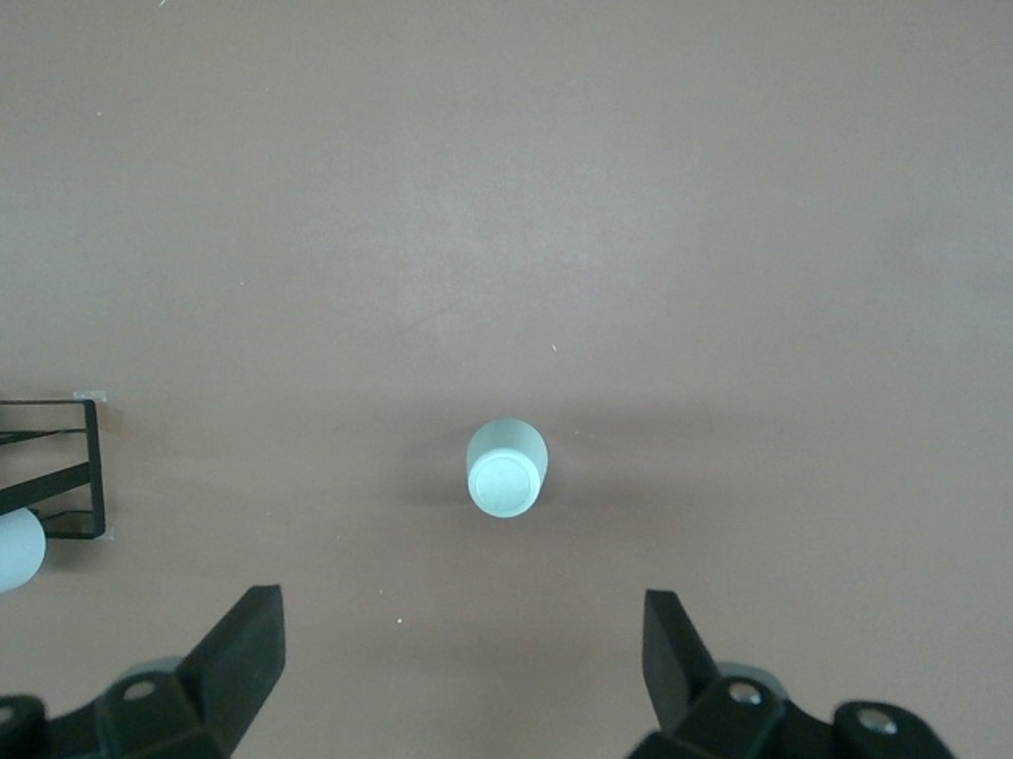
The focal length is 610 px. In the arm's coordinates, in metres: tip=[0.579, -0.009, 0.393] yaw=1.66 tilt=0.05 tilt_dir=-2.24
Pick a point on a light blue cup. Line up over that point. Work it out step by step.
Light blue cup: pixel (508, 451)
Going straight down, the gripper lands at: (509, 411)
Error right in the image ≈ 0.001 m
Error up in the image ≈ -0.021 m
Image right, in the arm's axes = (cos(yaw), sin(yaw)) = (cos(1.66), sin(1.66)) = (-0.089, 0.996)
Image up, in the arm's axes = (-sin(yaw), cos(yaw)) = (-0.996, -0.089)
Move = error right × image right + error up × image up = 0.001 × (-0.089, 0.996) + (-0.021) × (-0.996, -0.089) = (0.021, 0.003) m
New position = tip + move = (0.579, -0.009) + (0.021, 0.003) = (0.600, -0.006) m
Distance to move = √(0.021² + 0.003²) = 0.021 m
Already lined up (within 0.02 m)? 0.021 ≥ 0.02, so no
